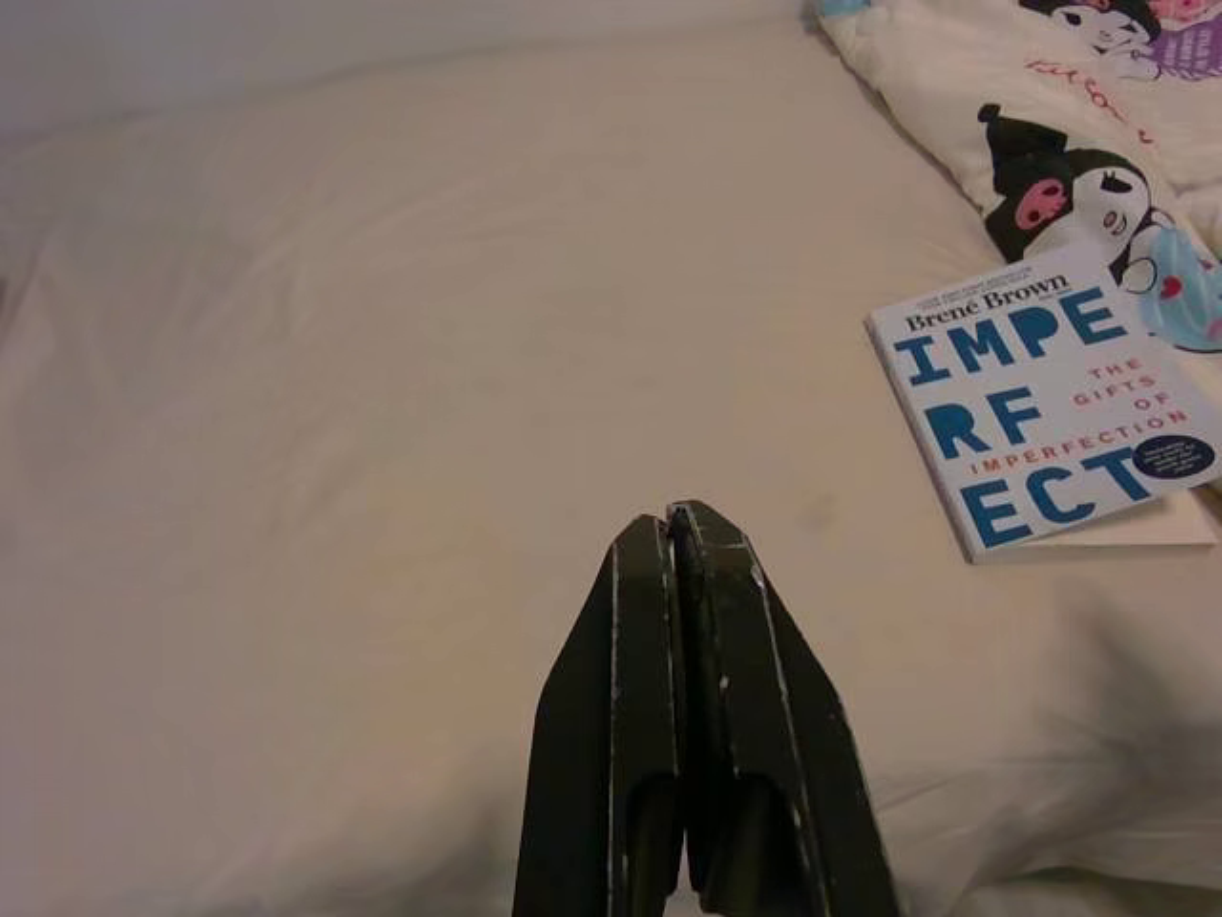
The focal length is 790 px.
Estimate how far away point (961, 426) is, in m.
0.47
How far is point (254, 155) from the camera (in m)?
0.79
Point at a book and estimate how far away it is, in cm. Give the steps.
Position in the image: (1058, 419)
Edge pixels: (921, 445), (1167, 346)
Span in the image = √((1167 - 921)² + (445 - 346)²) = 265 px
Real span ≈ 15.4 cm
Distance from the camera = focal length × real span / span in the image = 790 × 15.4 / 265 = 45.9 cm
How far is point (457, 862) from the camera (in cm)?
36.0
